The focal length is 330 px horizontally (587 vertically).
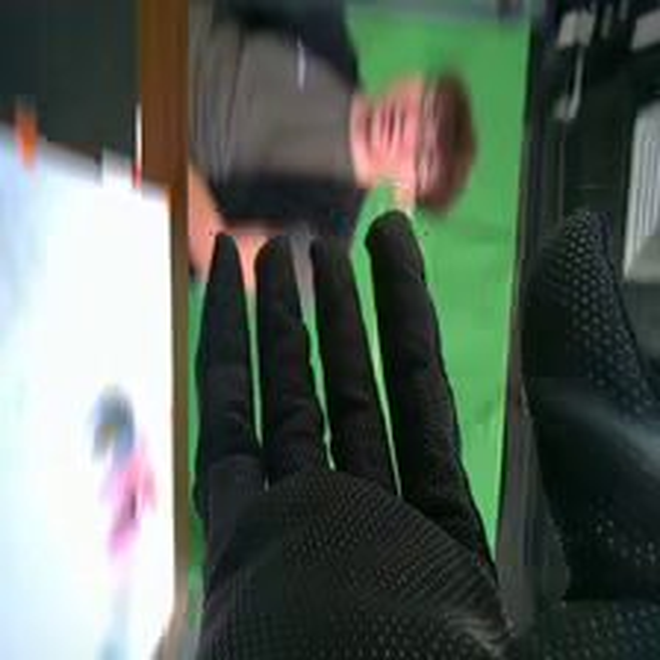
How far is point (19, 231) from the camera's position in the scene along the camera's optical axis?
201 mm

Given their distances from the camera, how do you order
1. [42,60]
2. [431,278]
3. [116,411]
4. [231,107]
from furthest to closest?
[431,278]
[231,107]
[116,411]
[42,60]

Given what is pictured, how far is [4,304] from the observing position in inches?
7.59

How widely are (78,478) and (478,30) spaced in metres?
1.62

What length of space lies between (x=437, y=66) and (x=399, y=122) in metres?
0.72

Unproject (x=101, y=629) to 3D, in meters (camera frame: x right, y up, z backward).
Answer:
(-0.196, -0.143, -0.279)

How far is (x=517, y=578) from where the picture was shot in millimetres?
2498

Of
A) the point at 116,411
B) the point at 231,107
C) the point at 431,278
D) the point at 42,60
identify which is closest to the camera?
the point at 42,60

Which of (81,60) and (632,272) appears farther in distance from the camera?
(632,272)

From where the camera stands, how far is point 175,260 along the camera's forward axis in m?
0.41

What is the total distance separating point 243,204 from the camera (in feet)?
2.65

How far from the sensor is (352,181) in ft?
2.79

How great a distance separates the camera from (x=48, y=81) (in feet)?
0.73

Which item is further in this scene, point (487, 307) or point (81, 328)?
point (487, 307)

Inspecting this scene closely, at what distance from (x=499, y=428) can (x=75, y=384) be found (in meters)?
1.51

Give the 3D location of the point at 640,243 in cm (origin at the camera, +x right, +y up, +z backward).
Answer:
(158.6, 24.6, -170.2)

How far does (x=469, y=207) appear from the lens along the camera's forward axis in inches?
56.22

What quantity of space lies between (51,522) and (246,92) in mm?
693

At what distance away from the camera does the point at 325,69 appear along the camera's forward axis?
0.83m

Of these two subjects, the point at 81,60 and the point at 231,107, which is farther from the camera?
the point at 231,107

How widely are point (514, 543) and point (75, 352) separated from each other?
9.498 feet

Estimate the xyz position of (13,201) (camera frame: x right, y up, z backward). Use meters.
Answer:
(-0.191, 0.042, -0.197)

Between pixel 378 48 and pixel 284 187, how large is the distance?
77.2 centimetres
